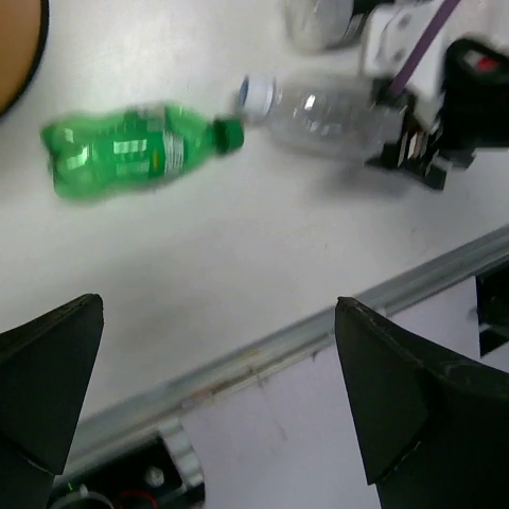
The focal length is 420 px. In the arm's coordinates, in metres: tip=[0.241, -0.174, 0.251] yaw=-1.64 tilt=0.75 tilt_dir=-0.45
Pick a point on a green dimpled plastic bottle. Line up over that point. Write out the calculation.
Green dimpled plastic bottle: pixel (137, 147)
Going straight down, the gripper lands at: (139, 227)
Gap right in the image ~ -0.007 m
Gap up in the image ~ 0.066 m
Image right, in the arm's axes = (cos(yaw), sin(yaw)) = (cos(-1.64), sin(-1.64)) = (-0.069, -0.998)
Image up, in the arm's axes = (-sin(yaw), cos(yaw)) = (0.998, -0.069)
Move = gap right * image right + gap up * image up = -0.007 * (-0.069, -0.998) + 0.066 * (0.998, -0.069) = (0.066, 0.002) m
Goal = tip + move = (0.241, -0.174) + (0.066, 0.002) = (0.307, -0.172) m
Length of the move = sqrt(0.066**2 + 0.002**2) = 0.066 m
Lined up before the move (within 0.02 m)? 0.066 >= 0.02, so no
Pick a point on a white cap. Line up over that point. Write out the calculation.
White cap: pixel (257, 90)
Going straight down, the gripper lands at: (139, 227)
Gap right in the image ~ 0.104 m
Gap up in the image ~ 0.120 m
Image right, in the arm's axes = (cos(yaw), sin(yaw)) = (cos(-1.64), sin(-1.64)) = (-0.069, -0.998)
Image up, in the arm's axes = (-sin(yaw), cos(yaw)) = (0.998, -0.069)
Move = gap right * image right + gap up * image up = 0.104 * (-0.069, -0.998) + 0.120 * (0.998, -0.069) = (0.113, -0.112) m
Goal = tip + move = (0.241, -0.174) + (0.113, -0.112) = (0.354, -0.286) m
Length of the move = sqrt(0.113**2 + (-0.112)**2) = 0.159 m
Lined up before the move (within 0.02 m)? 0.159 >= 0.02, so no
